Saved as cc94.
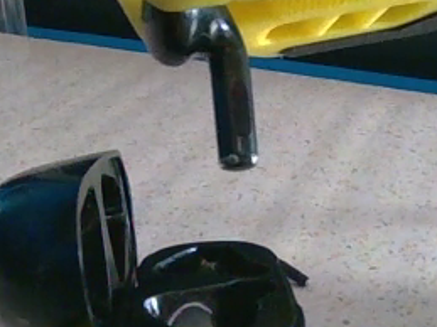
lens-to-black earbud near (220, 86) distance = 10 centimeters
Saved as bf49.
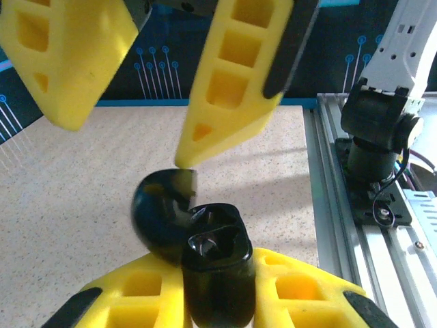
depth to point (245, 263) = 6 centimeters
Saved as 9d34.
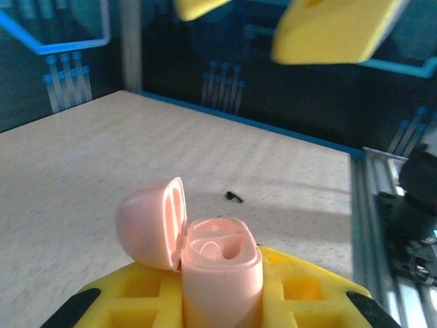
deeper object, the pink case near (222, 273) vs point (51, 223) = Point (51, 223)
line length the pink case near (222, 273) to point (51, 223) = 40 centimeters
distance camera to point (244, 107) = 78 centimeters
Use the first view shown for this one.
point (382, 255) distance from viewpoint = 38 centimeters
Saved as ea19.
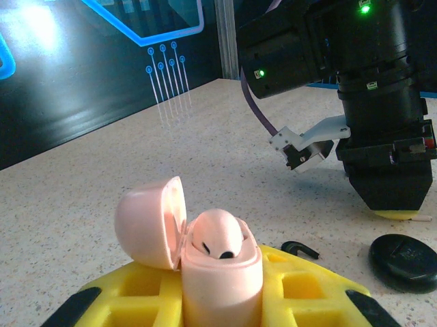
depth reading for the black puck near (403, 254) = 20 centimeters
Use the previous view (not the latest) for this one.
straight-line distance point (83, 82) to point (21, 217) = 46 centimeters
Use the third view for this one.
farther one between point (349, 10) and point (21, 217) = Point (21, 217)
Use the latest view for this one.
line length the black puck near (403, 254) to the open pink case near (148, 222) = 22 centimeters
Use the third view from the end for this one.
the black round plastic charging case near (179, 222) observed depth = 7 centimeters
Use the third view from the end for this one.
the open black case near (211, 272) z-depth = 6 centimeters
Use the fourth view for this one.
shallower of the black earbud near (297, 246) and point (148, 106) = The black earbud near (297, 246)
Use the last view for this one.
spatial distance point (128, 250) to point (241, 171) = 31 centimeters
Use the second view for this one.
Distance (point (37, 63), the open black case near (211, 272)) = 8 centimeters
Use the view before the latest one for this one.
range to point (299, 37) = 8 centimeters
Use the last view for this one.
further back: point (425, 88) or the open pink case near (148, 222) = Point (425, 88)
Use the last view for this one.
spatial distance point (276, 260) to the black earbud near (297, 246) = 18 centimeters
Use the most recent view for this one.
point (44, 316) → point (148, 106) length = 53 centimeters
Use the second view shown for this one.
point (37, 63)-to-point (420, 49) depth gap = 21 centimeters
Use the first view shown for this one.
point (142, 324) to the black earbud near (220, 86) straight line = 4 centimeters
